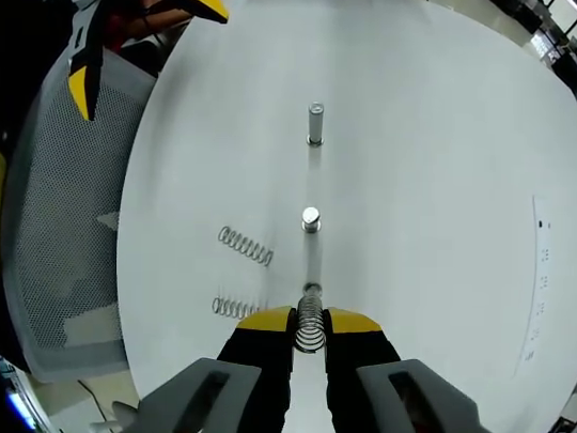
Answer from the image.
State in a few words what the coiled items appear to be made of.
Shiny metal wire
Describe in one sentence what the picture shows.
A gripper with black and yellow fingers holds a metal spring above a white table, where two more springs lie to the left of a row of upright metal pegs.
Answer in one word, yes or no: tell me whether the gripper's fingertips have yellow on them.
Yes
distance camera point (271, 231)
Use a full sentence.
The distance between the lens and point (271, 231) is 21.0 cm.
